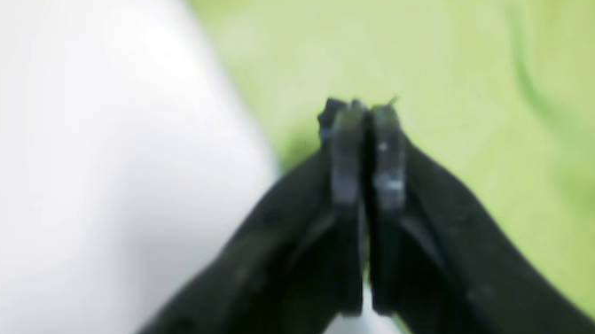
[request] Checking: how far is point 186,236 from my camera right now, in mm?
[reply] 179
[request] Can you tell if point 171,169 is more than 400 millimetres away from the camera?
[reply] nope
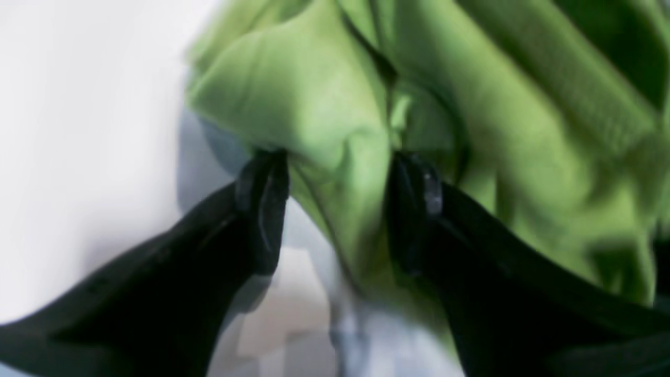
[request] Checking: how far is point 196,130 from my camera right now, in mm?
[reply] 114
